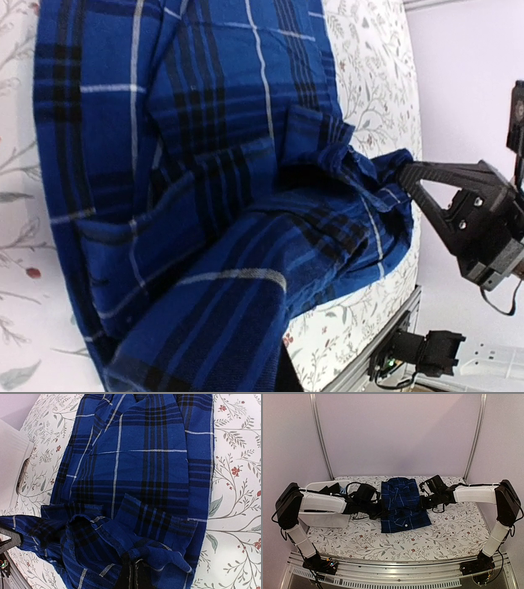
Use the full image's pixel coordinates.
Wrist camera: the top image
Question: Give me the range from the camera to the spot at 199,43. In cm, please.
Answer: ~14.5 centimeters

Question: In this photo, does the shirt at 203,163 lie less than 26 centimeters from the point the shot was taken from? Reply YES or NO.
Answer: YES

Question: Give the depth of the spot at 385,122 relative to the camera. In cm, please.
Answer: ~39.6 centimeters

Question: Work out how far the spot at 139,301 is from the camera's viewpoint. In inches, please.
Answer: ~4.9 inches

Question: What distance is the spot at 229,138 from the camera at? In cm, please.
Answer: ~17.4 centimeters

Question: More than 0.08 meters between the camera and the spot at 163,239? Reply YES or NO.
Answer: YES

